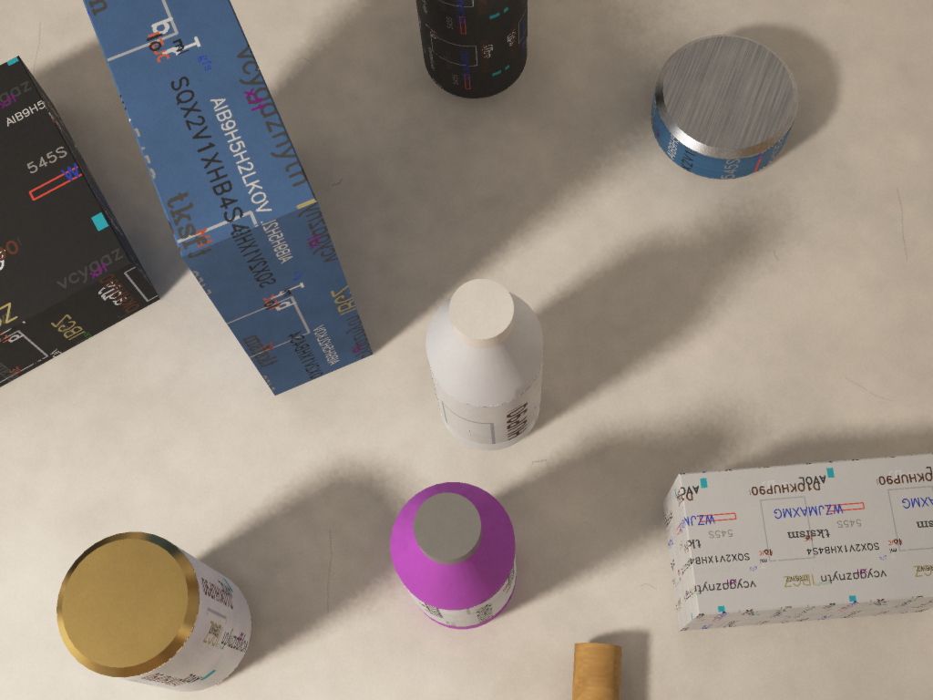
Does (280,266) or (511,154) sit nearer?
(280,266)

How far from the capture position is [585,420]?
0.694m

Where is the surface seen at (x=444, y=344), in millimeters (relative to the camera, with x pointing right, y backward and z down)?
(-11, -584, -3)

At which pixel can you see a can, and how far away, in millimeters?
[723,107], 716 millimeters

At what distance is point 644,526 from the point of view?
0.672m

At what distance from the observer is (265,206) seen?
518mm

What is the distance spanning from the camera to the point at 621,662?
2.130ft

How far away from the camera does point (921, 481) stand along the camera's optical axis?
0.599 m

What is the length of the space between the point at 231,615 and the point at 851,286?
1.313 ft

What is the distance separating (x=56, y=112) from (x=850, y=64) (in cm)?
50.2

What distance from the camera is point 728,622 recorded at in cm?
62.5

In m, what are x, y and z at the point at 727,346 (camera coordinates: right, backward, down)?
(0.153, -0.704, -0.002)

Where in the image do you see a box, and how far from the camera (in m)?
[231, 183], 0.522 m

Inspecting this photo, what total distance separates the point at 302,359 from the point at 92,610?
0.185 meters

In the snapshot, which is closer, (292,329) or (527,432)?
(292,329)

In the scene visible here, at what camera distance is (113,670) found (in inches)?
21.30

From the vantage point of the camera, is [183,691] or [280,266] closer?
[280,266]

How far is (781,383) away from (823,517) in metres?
0.118

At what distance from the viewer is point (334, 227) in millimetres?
740
